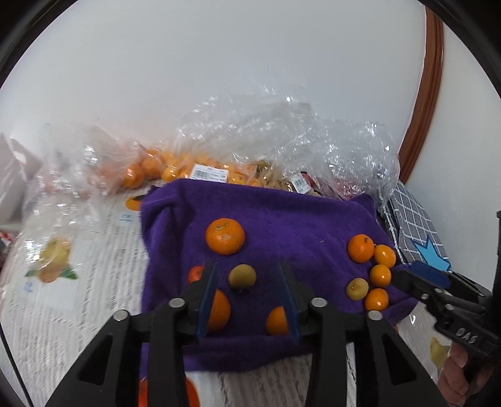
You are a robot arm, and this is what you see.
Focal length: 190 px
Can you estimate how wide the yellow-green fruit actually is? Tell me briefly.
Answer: Probably around 2.7 cm.
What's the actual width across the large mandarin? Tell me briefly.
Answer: Maybe 4.2 cm.
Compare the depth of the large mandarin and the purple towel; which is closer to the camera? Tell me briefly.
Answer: Should be the large mandarin.
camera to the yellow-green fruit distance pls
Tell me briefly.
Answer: 17.5 cm, roughly.
